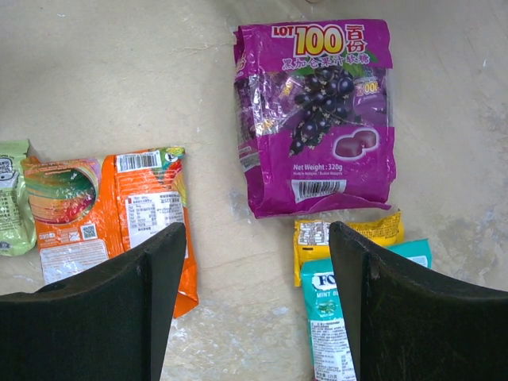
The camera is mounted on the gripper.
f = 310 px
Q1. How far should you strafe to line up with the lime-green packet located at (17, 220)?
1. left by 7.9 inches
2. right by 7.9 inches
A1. 1

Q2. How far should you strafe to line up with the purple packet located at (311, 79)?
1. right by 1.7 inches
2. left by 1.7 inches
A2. 1

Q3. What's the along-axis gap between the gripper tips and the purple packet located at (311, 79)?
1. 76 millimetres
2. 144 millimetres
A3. 2

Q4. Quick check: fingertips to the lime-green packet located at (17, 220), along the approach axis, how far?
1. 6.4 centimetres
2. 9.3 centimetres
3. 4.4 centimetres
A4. 1

